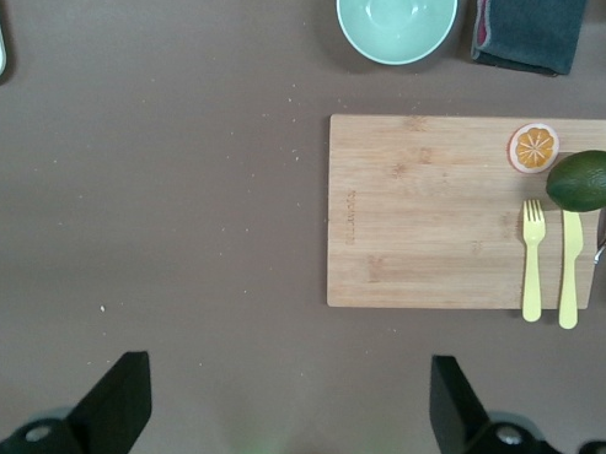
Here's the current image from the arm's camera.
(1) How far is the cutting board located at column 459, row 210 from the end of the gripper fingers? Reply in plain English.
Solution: The cutting board located at column 459, row 210 lies roughly 43.2 centimetres from the fingertips.
